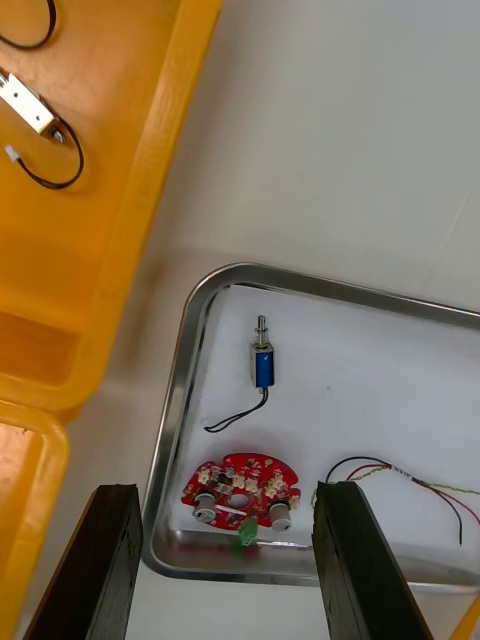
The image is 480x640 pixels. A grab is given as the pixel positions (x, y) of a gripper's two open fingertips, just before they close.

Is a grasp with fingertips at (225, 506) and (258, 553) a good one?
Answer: No

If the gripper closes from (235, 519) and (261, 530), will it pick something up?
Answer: Yes

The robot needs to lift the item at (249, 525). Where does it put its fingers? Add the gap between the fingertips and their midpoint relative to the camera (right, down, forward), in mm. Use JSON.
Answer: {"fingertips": [[230, 520], [262, 534]], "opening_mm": 33, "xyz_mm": [14, 185, 332]}

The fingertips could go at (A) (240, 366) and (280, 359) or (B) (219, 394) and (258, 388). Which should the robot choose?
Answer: A

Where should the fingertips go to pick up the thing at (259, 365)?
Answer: [[235, 362], [285, 359]]

